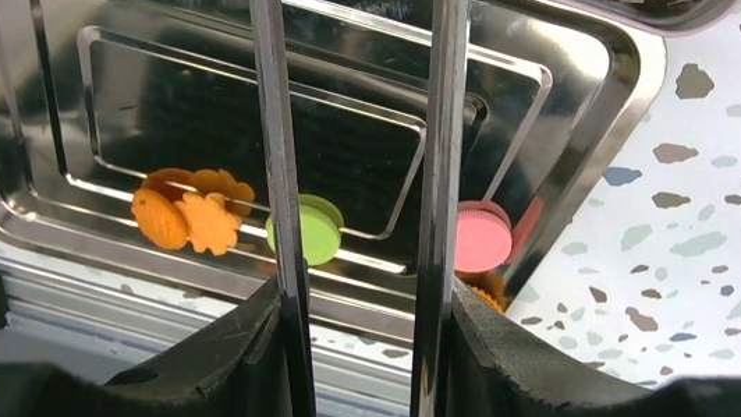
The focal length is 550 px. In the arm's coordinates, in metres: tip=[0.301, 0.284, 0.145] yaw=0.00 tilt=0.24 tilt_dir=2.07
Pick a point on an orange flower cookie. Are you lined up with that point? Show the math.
Orange flower cookie: pixel (213, 226)
Spot straight below the gripper: (402, 66)
Error right in the image ≈ -0.106 m
Error up in the image ≈ -0.100 m
Image right, in the arm's axes = (cos(yaw), sin(yaw)) = (cos(0.00), sin(0.00)) = (1.000, 0.000)
Image up, in the arm's axes = (-sin(yaw), cos(yaw)) = (0.000, 1.000)
Move = error right × image right + error up × image up = -0.106 × (1.000, 0.000) + (-0.100) × (0.000, 1.000) = (-0.106, -0.100) m
New position = tip + move = (0.301, 0.284) + (-0.106, -0.100) = (0.195, 0.184) m
Length of the move = √((-0.106)² + (-0.100)²) = 0.146 m
Lined up (within 0.02 m)? 0.146 ≥ 0.02, so no
